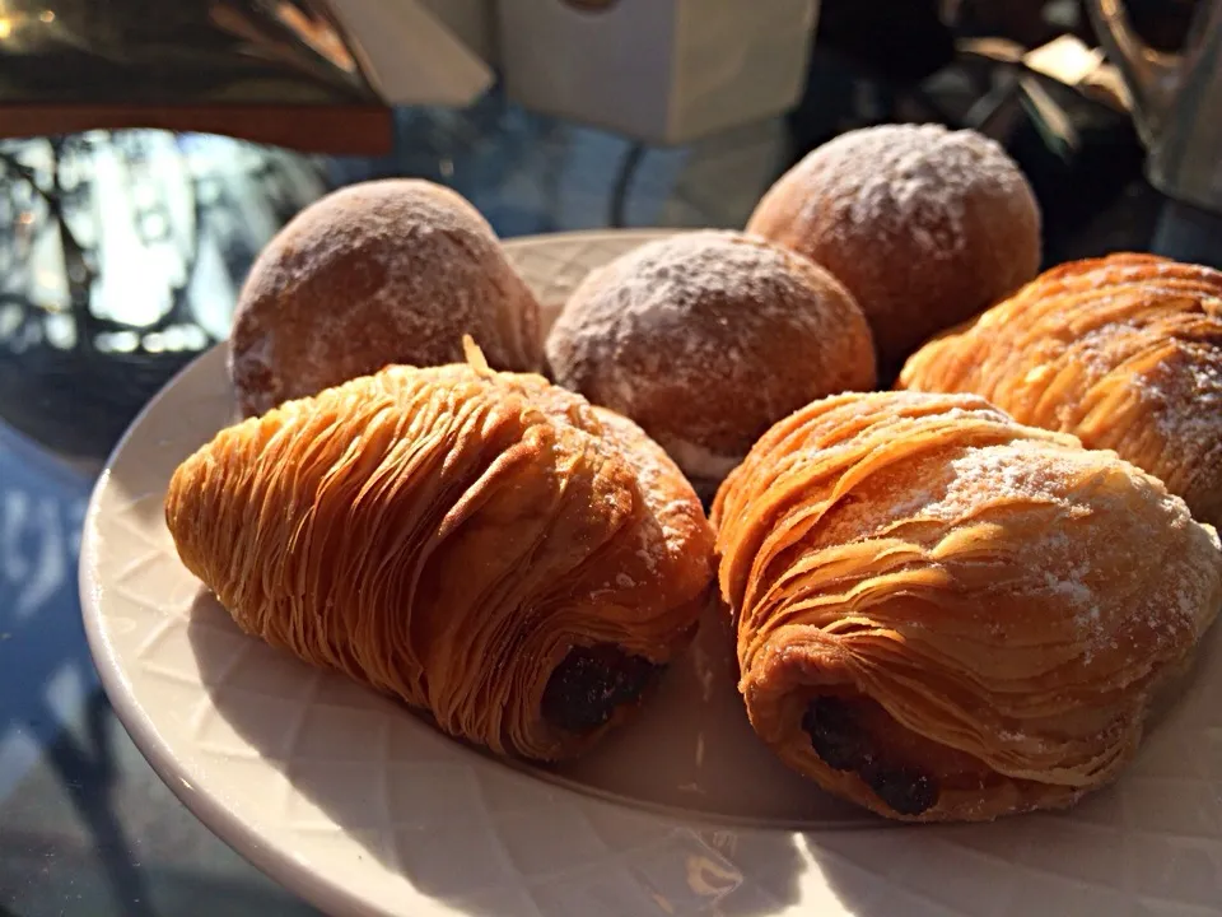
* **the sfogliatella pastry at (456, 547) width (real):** 5.5 cm
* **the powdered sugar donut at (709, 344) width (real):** 6.3 cm
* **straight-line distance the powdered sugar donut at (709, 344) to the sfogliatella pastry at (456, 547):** 7.7 cm
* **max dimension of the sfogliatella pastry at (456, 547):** 8.7 cm
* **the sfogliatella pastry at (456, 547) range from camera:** 25.5 cm
